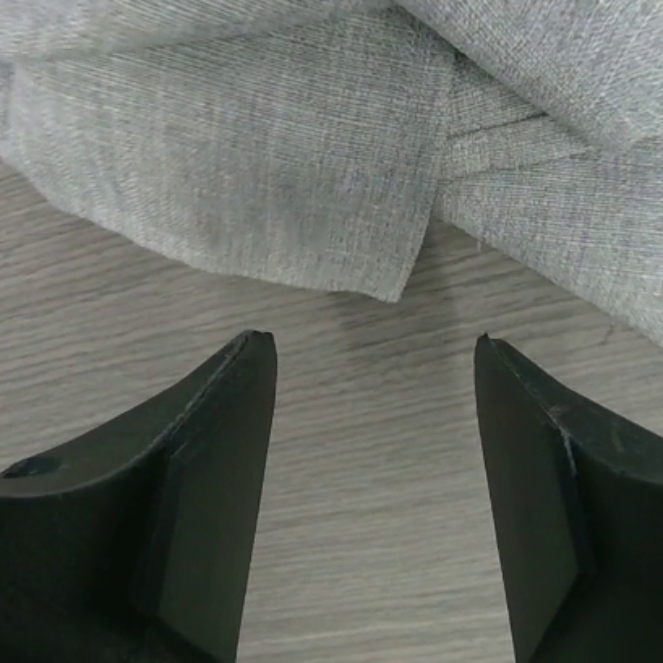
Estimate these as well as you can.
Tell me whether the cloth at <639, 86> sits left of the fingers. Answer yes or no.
No.
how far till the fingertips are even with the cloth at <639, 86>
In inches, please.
About 1.3 in.
